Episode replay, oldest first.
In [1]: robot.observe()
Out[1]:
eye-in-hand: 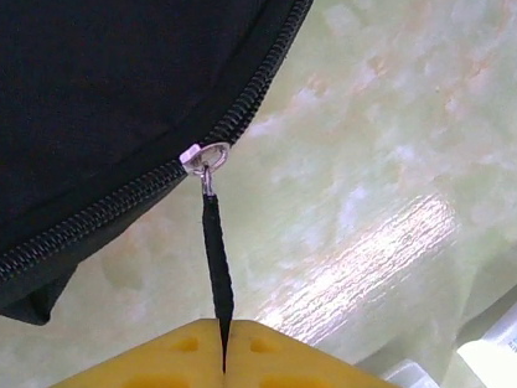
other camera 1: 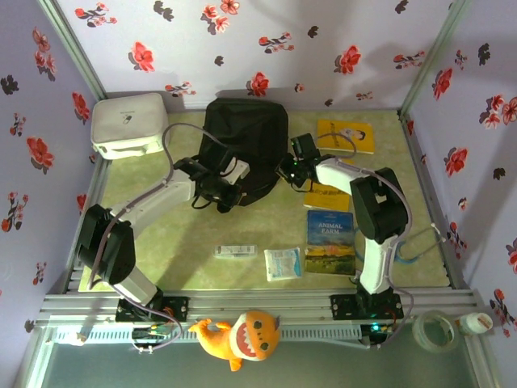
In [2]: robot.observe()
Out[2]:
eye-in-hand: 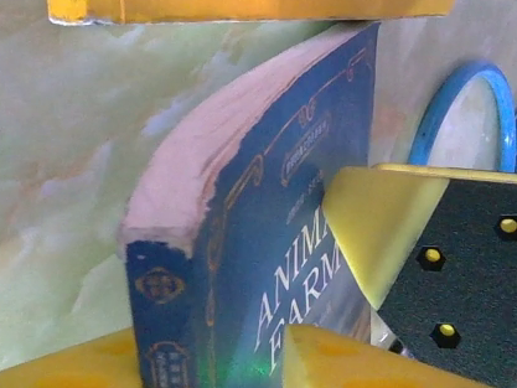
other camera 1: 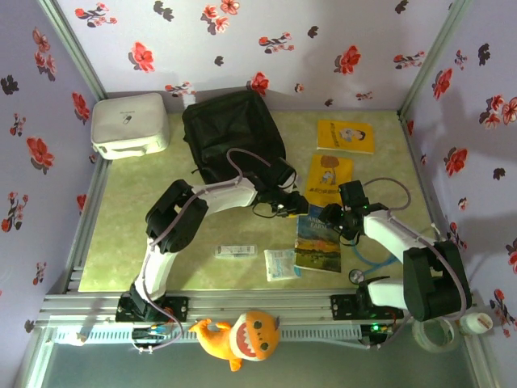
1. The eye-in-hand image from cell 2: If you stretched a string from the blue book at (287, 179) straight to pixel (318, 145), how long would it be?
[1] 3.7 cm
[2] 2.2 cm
[2] 2.2 cm
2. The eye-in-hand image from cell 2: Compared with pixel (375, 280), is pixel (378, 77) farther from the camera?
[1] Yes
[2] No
[1] Yes
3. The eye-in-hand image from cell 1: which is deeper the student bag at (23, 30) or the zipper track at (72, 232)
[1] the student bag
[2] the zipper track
[1] the student bag
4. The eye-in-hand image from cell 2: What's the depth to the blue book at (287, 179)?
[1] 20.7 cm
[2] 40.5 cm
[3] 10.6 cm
[3] 10.6 cm
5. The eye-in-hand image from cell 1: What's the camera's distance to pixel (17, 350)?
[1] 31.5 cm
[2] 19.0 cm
[2] 19.0 cm
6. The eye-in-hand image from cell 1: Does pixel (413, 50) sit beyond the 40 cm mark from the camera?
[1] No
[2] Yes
[1] No
